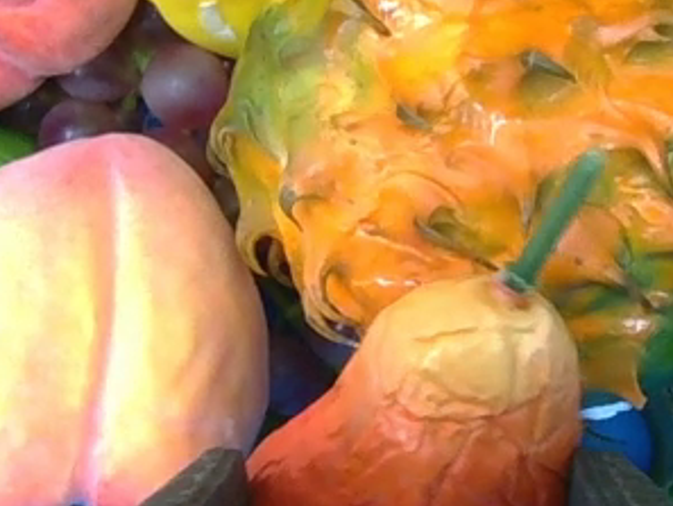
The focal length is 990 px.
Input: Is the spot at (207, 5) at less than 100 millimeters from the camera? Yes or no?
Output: No
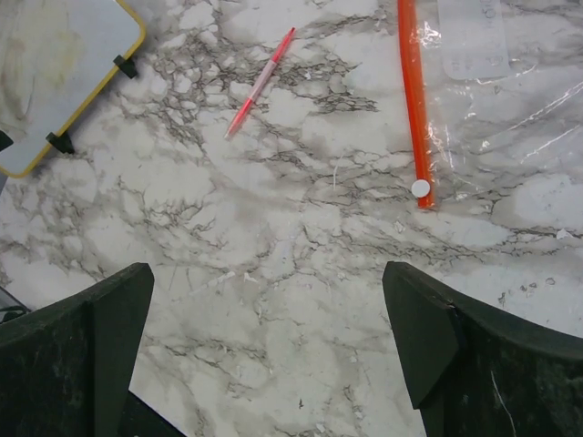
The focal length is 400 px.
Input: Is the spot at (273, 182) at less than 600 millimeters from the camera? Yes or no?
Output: Yes
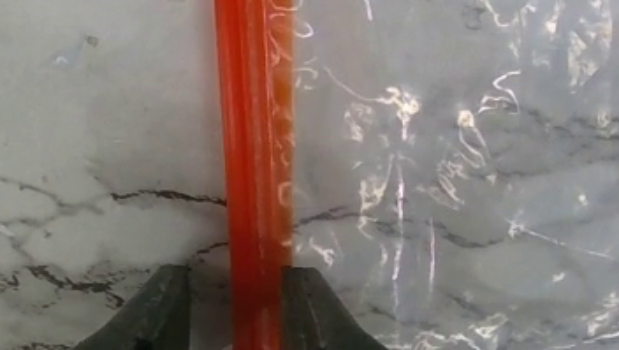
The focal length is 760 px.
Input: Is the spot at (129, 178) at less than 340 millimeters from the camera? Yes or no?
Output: Yes
